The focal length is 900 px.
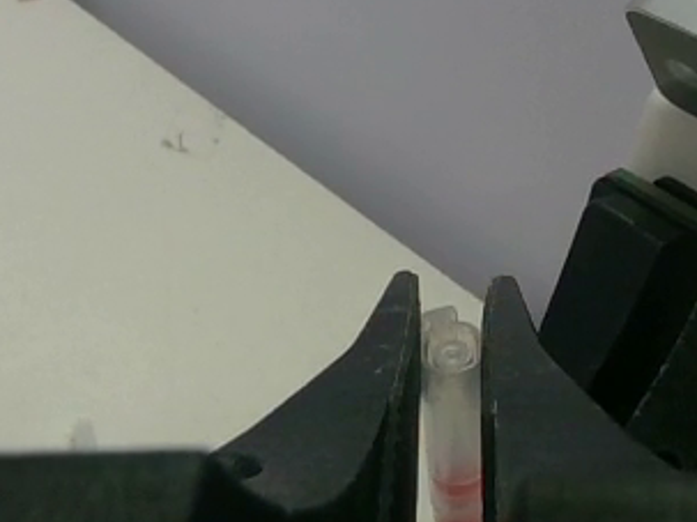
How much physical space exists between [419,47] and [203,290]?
320 mm

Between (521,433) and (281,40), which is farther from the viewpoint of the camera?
(281,40)

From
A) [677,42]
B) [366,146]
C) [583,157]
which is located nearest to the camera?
[677,42]

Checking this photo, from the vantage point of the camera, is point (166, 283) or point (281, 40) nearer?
point (166, 283)

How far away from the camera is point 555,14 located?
780 mm

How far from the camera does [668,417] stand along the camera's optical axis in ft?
0.59

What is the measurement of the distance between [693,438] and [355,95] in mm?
752

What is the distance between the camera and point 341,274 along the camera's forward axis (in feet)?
2.62

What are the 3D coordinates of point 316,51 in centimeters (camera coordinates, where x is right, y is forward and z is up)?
(-3.1, 90.1, 20.9)

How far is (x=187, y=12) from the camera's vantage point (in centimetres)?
95.3

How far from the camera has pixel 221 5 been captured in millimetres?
932

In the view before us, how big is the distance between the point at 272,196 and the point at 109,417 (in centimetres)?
31.5

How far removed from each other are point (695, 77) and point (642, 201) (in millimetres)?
32

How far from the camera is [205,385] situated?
2.081 ft

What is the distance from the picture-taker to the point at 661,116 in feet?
0.65

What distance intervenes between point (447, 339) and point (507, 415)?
38 mm

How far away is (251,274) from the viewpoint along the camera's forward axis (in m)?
0.74

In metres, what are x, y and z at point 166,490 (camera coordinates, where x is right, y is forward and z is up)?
(-0.007, 0.039, -0.009)

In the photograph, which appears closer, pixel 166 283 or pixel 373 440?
pixel 373 440

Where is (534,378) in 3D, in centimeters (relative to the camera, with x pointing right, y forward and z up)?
(2.1, 10.2, -1.3)

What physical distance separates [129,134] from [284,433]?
29.97 inches

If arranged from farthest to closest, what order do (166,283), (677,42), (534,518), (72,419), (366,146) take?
(366,146) → (166,283) → (72,419) → (677,42) → (534,518)

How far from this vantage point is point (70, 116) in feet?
2.62
